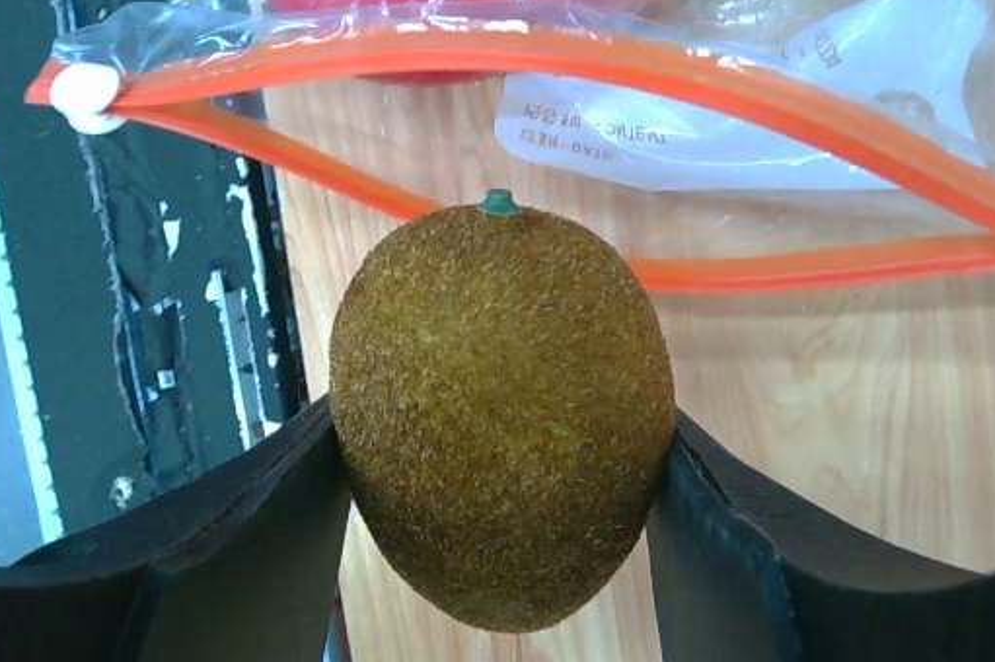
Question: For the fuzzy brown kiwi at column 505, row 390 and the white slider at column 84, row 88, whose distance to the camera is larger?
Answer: white slider

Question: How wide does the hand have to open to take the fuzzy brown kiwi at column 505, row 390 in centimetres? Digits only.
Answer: 5.1

